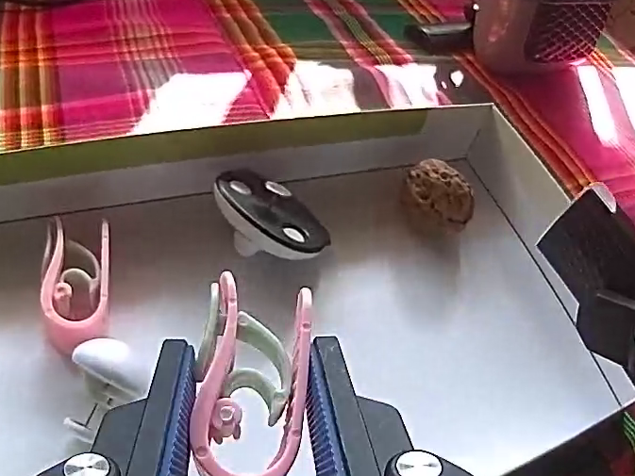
When the wrist drifts right in the image from above the walnut located at (433, 194), is it going toward or away from the pink curved clip located at (76, 292)?
away from
Rejecting the object shown lower in the frame, which of the walnut located at (433, 194) or the pink curved clip located at (76, 292) would be chosen?
the walnut
Is it false or true that the pink curved clip located at (76, 292) lies on the side of the walnut located at (433, 194) opposite the left?
false
After exchanging the positions of the pink-and-white clip located at (218, 416) and the pink curved clip located at (76, 292), would the camera see the pink curved clip located at (76, 292) as the nearer of the two?
yes
Is the claim 'the pink-and-white clip located at (218, 416) is nearer the camera than the walnut located at (433, 194)' false?
no
